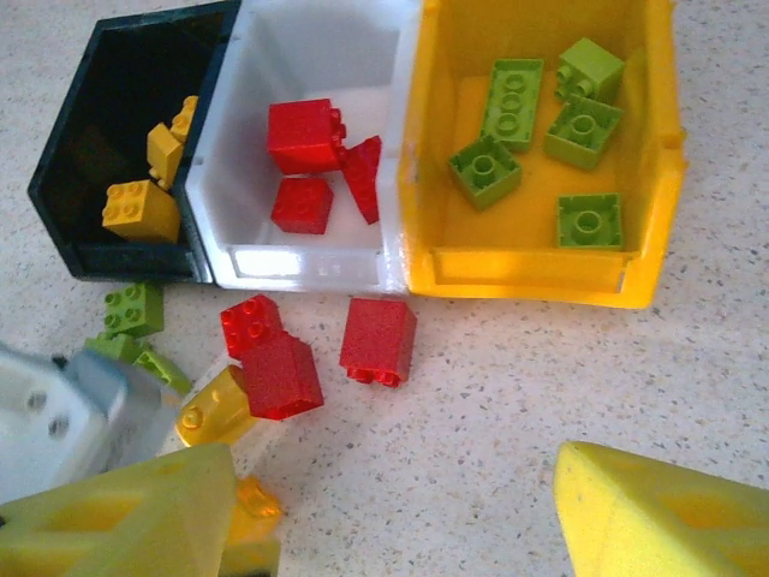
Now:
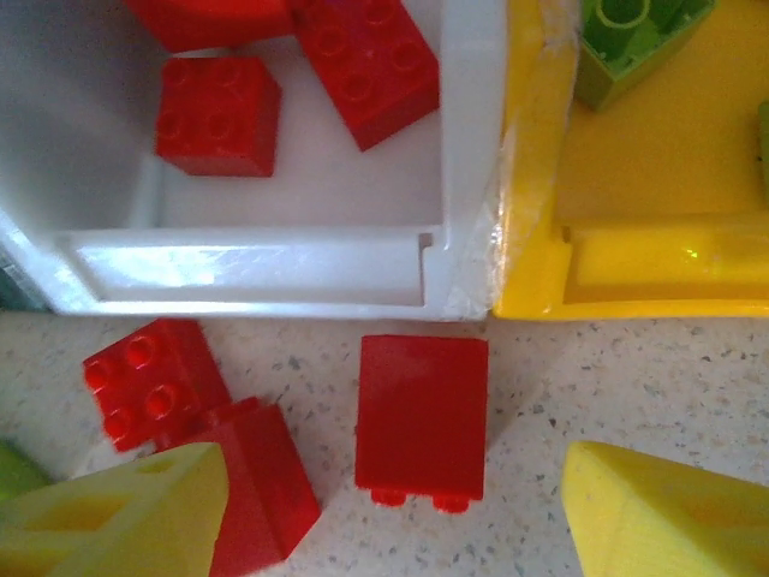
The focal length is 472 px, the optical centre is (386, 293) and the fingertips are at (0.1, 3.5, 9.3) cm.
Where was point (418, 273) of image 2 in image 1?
[376, 268]
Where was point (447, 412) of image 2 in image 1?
[383, 333]
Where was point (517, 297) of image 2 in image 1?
[415, 280]
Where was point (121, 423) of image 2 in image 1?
[235, 340]
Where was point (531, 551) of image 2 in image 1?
[430, 427]
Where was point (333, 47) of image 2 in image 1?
[357, 176]
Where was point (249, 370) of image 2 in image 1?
[298, 329]
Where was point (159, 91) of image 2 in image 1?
[277, 191]
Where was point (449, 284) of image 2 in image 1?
[387, 272]
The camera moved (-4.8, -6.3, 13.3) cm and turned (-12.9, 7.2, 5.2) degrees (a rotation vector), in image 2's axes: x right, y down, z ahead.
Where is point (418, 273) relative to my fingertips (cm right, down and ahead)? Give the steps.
Same point in image 1: (376, 268)
Lens distortion: small
Corrected for the turn = (376, 268) rotated by (12.9, -7.2, -5.2) degrees = (307, 161)
Parallax in y = 161 - 273 = -112 px
Pixels from centre = 161 - 293 = -132 px
Depth = (focal length * move down - pixels from centre * move ahead) / parallax = (472 * (-6.3) - (-132) * 13.3) / (-112) = (-2973.6 - (-1755.6)) / (-112) = -1218 / (-112) = 10.9 cm
Right of the camera = (x - centre x) * depth / focal length = (418 - 386) * 10.9 / 472 = 0.7 cm
Down from the camera = (y - centre y) * depth / focal length = (273 - 293) * 10.9 / 472 = -0.5 cm
From the fingertips = (right, down, depth) - fingertips = (0.7, -0.5, 10.9) - (0.1, 3.5, 9.3) = (0.6, -4.0, 1.6) cm
Between the fingers? no
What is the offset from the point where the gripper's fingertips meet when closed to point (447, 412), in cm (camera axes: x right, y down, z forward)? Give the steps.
Same point in image 1: (383, 333)
Lens distortion: small
Corrected for the turn = (383, 333) rotated by (12.9, -7.2, -5.2) degrees = (322, 229)
Parallax in y = 229 - 412 = -183 px
Pixels from centre = 229 - 293 = -64 px
Depth = (focal length * move down - pixels from centre * move ahead) / parallax = (472 * (-6.3) - (-64) * 13.3) / (-183) = (-2973.6 - (-851.2)) / (-183) = -2122.4 / (-183) = 11.6 cm
Right of the camera = (x - centre x) * depth / focal length = (447 - 386) * 11.6 / 472 = 1.5 cm
Down from the camera = (y - centre y) * depth / focal length = (412 - 293) * 11.6 / 472 = 2.9 cm
From the fingertips = (right, down, depth) - fingertips = (1.5, 2.9, 11.6) - (0.1, 3.5, 9.3) = (1.4, -0.6, 2.3) cm
Between the fingers? no
